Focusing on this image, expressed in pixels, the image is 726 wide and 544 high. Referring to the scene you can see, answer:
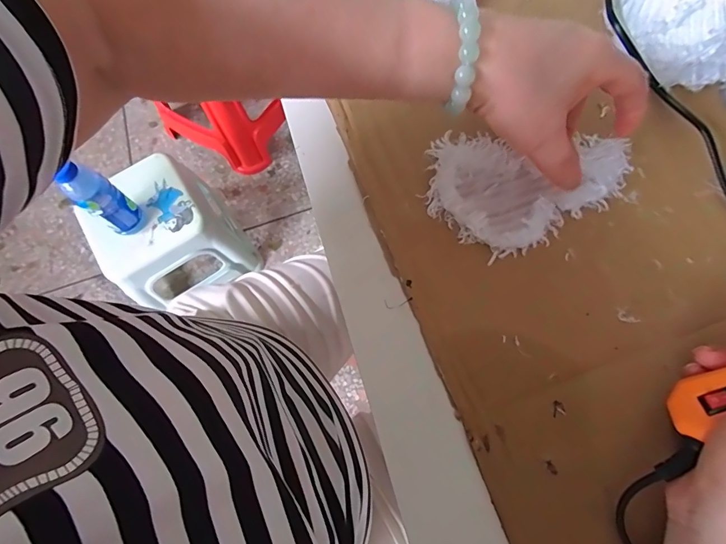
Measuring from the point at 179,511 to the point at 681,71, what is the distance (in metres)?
0.407

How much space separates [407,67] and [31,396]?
0.663ft

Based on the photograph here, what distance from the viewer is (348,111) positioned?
1.052ft

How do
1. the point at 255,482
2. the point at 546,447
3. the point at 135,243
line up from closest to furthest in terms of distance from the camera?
the point at 255,482 → the point at 546,447 → the point at 135,243

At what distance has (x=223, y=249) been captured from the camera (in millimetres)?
965

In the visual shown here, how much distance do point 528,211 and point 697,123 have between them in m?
0.142

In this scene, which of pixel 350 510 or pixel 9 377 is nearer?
pixel 9 377

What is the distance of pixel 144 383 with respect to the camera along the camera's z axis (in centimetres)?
16.5

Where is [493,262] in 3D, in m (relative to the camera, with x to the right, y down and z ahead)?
(0.085, -0.006, 0.271)

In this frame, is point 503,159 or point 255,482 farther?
point 503,159

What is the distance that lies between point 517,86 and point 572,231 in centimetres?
11.4

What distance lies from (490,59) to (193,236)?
80.5cm

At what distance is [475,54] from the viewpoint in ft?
0.649

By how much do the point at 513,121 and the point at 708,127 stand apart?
17.8cm

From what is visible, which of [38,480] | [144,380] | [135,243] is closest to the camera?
[38,480]

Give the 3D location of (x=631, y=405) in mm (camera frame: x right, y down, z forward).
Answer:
(157, 78, 243)

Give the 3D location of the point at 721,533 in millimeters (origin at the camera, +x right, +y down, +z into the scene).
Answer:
(151, 110, 175)

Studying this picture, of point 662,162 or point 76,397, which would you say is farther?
point 662,162

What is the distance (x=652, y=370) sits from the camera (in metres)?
0.248

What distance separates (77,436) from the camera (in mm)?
142

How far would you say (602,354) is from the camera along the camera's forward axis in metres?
0.255

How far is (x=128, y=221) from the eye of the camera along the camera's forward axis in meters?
0.850

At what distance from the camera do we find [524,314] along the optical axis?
26.3cm
